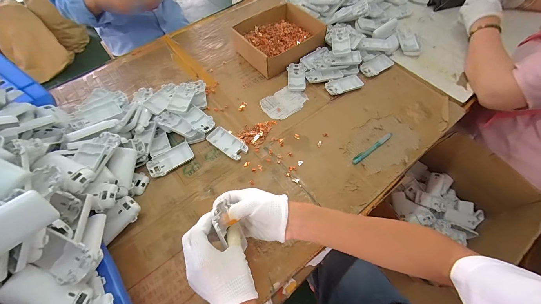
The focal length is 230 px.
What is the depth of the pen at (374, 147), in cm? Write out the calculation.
Edges: (352, 163), (392, 134)
Actual size across the line of sight ≈ 11.1 cm
Size in pixels = √((392 − 352)² + (163 − 134)²) = 49 px
Distance from the camera = focal length × actual size ÷ size in pixels = 230 × 11.1 ÷ 49 = 52.1 cm
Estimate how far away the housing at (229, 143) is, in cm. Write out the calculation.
Edges: (213, 129), (246, 153)
Actual size across the line of sight ≈ 9.1 cm
Size in pixels = √((246 − 213)² + (153 − 129)²) = 41 px
Distance from the camera = focal length × actual size ÷ size in pixels = 230 × 9.1 ÷ 41 = 51.0 cm
